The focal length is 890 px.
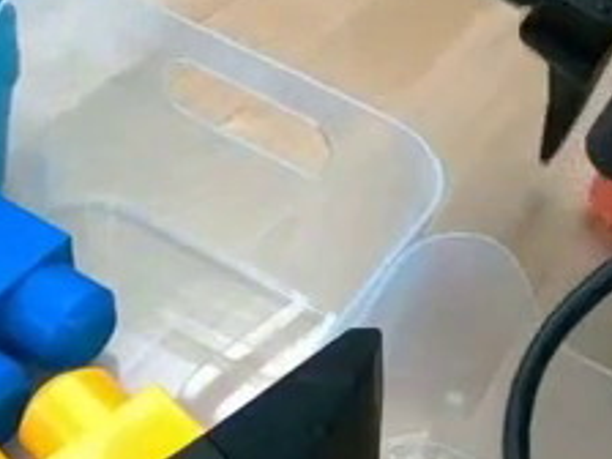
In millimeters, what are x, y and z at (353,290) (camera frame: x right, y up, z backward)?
(18, -21, -309)

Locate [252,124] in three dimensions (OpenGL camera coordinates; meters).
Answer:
(-0.020, 0.042, -0.362)

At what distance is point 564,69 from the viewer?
286mm

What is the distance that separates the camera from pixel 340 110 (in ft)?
0.827

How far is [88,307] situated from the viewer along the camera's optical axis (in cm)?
25.5

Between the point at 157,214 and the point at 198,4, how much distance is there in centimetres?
13.5

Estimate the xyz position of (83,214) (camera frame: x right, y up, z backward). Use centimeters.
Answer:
(-7.4, 0.5, -31.8)

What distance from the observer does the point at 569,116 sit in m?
0.312

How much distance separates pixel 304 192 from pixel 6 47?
4.53 inches

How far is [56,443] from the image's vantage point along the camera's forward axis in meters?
0.227

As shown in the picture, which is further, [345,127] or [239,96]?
[239,96]

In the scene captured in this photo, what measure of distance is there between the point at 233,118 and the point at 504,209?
11.4cm

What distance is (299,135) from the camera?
36.2 centimetres

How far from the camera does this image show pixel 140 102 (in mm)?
362

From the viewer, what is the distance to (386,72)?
15.76 inches

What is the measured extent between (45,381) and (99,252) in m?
0.060

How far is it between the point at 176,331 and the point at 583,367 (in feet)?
0.449

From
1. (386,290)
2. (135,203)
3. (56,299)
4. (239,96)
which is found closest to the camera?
(386,290)

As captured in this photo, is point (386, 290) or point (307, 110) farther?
point (307, 110)

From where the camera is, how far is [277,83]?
0.849 feet

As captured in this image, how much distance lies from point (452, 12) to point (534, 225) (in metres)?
0.149

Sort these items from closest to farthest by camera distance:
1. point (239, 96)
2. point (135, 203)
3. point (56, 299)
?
1. point (56, 299)
2. point (135, 203)
3. point (239, 96)
